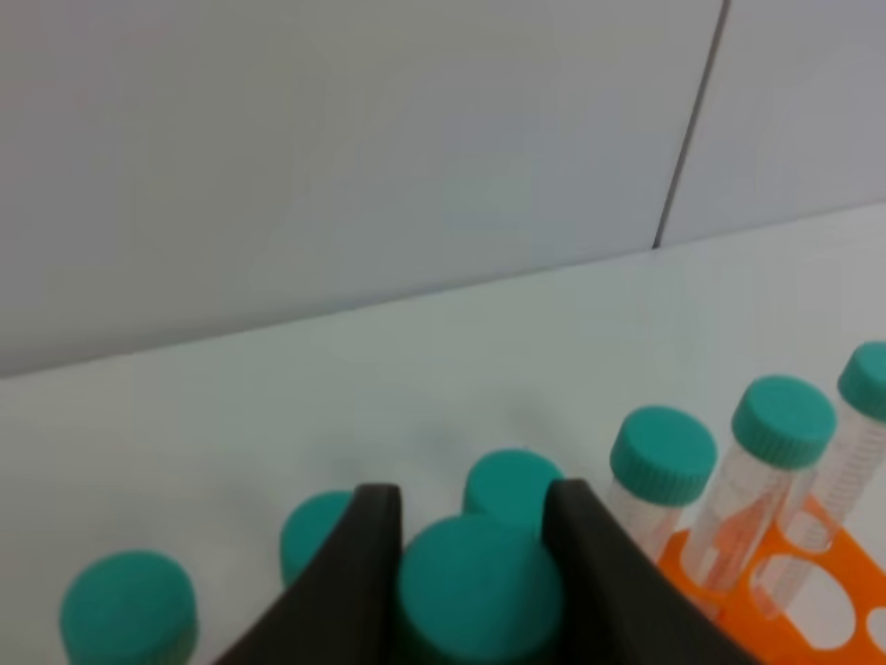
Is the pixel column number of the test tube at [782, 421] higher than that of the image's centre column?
yes

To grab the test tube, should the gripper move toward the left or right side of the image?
right

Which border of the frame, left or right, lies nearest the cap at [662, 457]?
right

